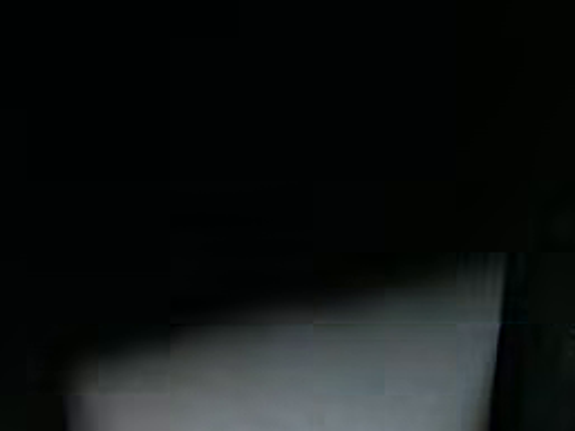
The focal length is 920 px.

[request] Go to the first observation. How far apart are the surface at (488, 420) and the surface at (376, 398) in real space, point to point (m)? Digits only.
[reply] 0.01
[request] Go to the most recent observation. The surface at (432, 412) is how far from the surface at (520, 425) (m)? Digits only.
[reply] 0.01
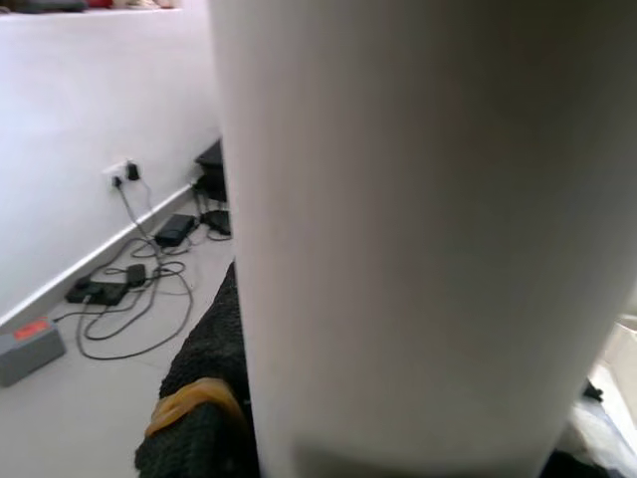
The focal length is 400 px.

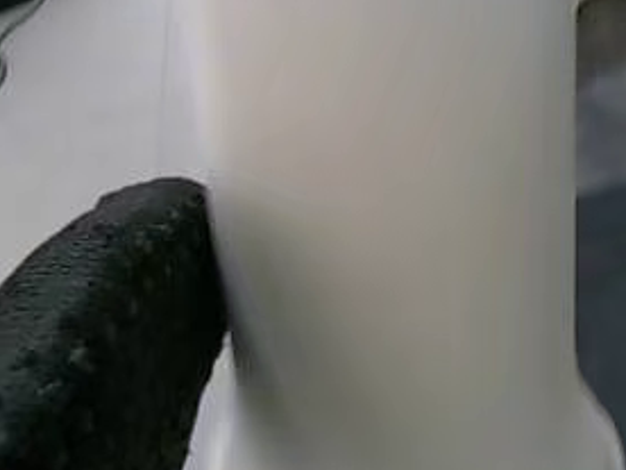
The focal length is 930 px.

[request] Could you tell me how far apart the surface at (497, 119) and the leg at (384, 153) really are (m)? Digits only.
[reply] 0.01
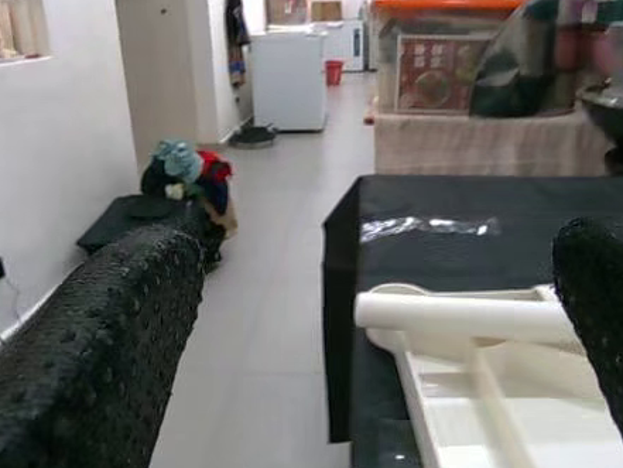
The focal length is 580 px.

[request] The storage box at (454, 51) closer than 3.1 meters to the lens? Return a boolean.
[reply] True
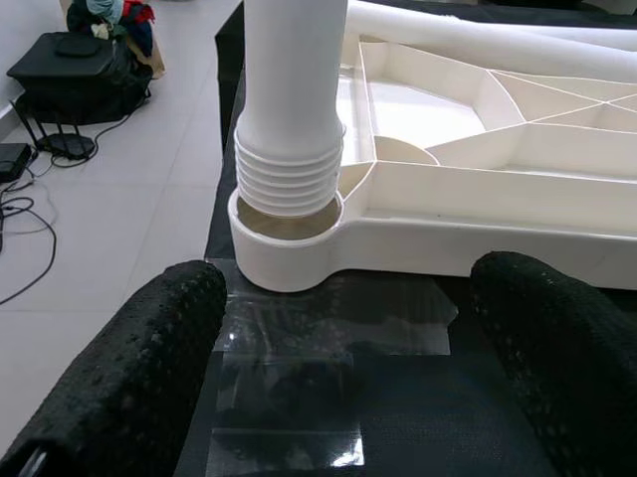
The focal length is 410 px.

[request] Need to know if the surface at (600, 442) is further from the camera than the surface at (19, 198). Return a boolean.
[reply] False
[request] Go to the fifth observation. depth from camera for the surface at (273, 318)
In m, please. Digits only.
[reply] 0.19
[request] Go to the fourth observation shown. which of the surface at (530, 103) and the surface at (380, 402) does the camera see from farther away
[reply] surface at (530, 103)
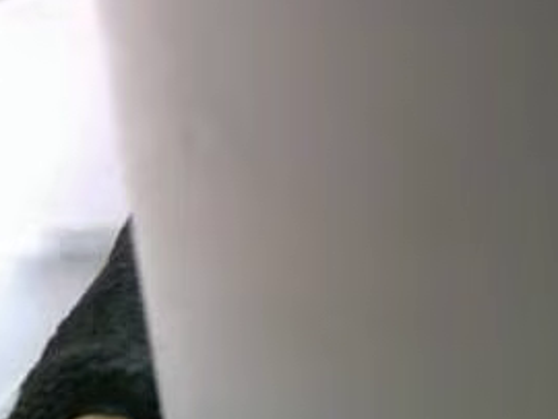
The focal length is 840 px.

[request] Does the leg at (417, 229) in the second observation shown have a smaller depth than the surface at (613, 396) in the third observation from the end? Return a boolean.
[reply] True
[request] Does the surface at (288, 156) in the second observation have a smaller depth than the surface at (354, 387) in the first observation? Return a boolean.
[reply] True
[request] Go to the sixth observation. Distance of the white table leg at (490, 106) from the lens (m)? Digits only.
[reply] 0.04
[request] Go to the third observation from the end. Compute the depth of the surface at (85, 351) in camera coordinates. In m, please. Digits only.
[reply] 0.07
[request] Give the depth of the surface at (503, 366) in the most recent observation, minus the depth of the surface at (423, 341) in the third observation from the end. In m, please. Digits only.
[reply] -0.34
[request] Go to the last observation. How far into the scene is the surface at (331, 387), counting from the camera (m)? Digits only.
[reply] 0.05
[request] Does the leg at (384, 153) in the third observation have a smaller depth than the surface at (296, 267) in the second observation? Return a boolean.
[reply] False
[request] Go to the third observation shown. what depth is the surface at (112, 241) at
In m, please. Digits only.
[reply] 0.09
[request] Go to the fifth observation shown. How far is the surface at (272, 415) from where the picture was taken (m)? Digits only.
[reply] 0.15
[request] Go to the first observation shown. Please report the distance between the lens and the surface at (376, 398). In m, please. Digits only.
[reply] 0.07
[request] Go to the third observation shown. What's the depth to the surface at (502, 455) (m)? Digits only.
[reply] 0.09
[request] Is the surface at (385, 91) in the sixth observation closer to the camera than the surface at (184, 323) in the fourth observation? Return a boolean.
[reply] True
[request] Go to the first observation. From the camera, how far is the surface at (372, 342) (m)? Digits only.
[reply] 0.07
